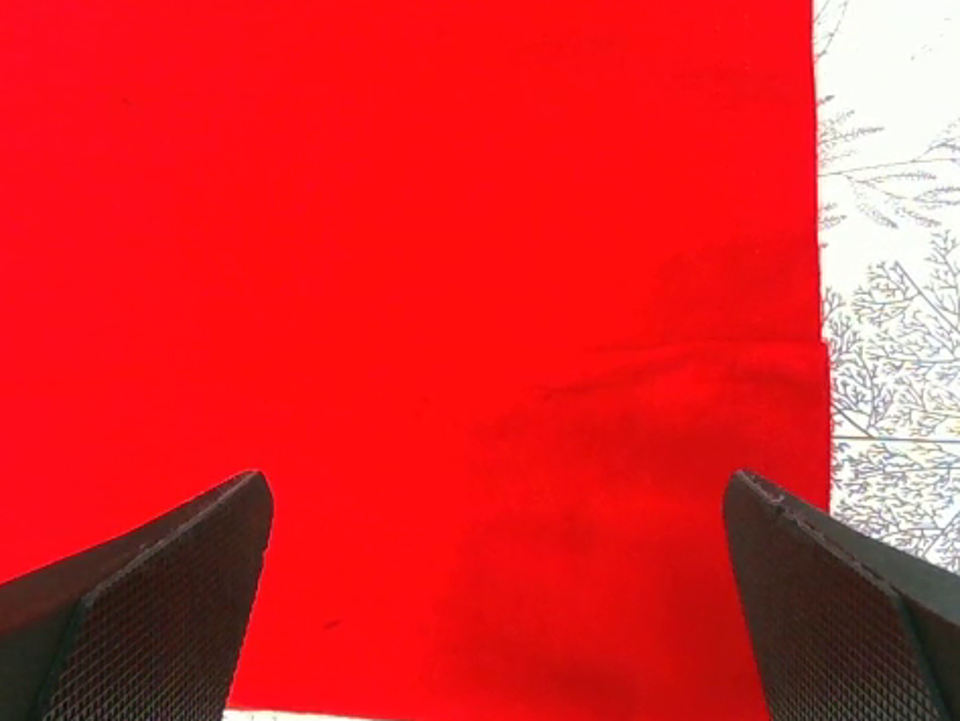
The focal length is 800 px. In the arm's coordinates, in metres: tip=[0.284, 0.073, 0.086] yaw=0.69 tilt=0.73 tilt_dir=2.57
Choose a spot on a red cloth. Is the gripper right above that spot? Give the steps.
Red cloth: pixel (380, 256)
Spot straight below the gripper: (568, 409)
Offset right in the image ≈ -0.053 m
Offset up in the image ≈ 0.041 m
Image right, in the arm's axes = (cos(yaw), sin(yaw)) = (cos(0.69), sin(0.69)) = (0.771, 0.637)
Image up, in the arm's axes = (-sin(yaw), cos(yaw)) = (-0.637, 0.771)
Move = offset right * image right + offset up * image up = -0.053 * (0.771, 0.637) + 0.041 * (-0.637, 0.771) = (-0.067, -0.002) m
Goal = tip + move = (0.284, 0.073) + (-0.067, -0.002) = (0.217, 0.071) m
Distance to move = sqrt((-0.067)^2 + (-0.002)^2) = 0.067 m
Lined up (within 0.02 m)? 0.067 >= 0.02, so no
